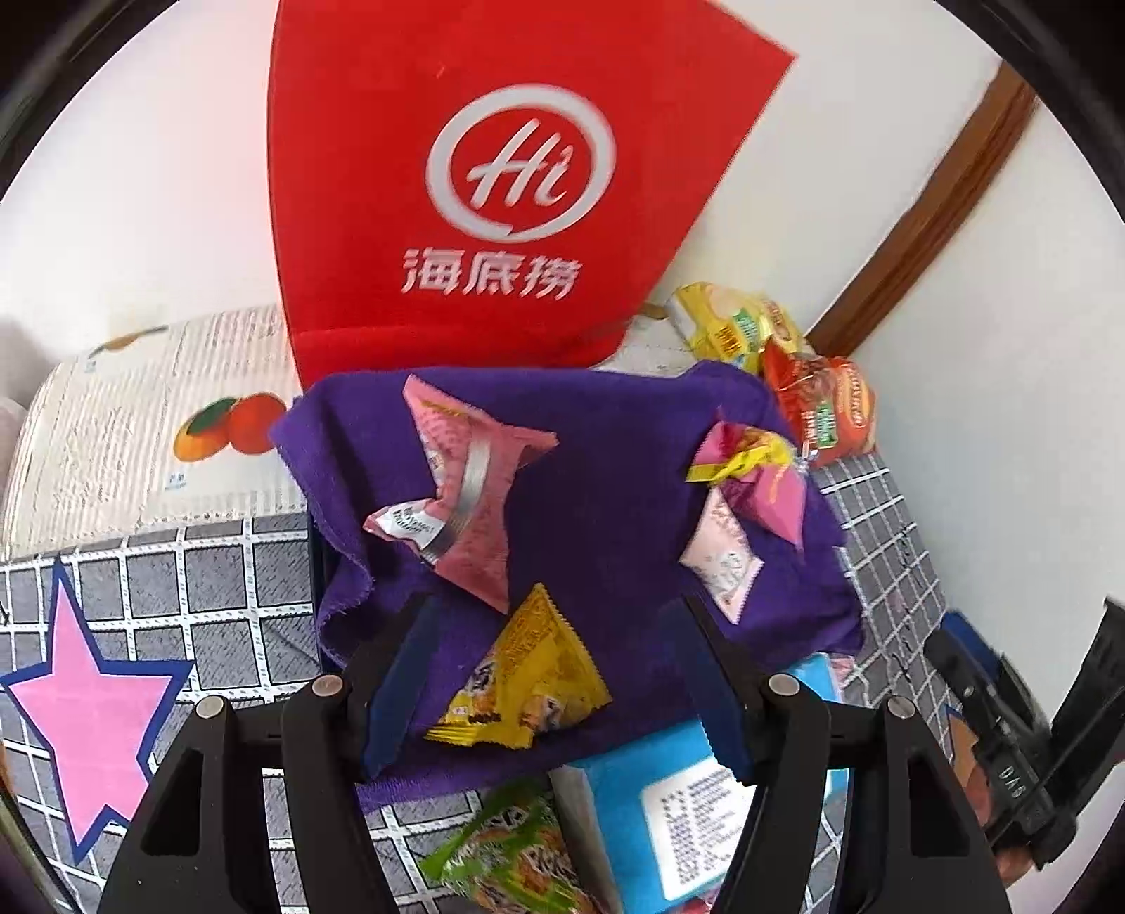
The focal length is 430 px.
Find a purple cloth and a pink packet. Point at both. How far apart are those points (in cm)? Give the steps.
Purple cloth: pixel (603, 515), depth ≈ 25.9 cm
Pink packet: pixel (455, 531), depth ≈ 17.9 cm
Difference across the image ≈ 7.2 cm
Depth difference = 25.9 - 17.9 = 8.0 cm
Distance = √(difference across the image² + depth difference²) = √(7.2² + 8.0²) = 10.8 cm
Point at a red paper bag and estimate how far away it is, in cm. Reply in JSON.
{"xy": [490, 176], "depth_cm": 15.3}
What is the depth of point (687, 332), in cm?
38.3
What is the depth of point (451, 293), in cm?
21.3
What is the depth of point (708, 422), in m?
0.314
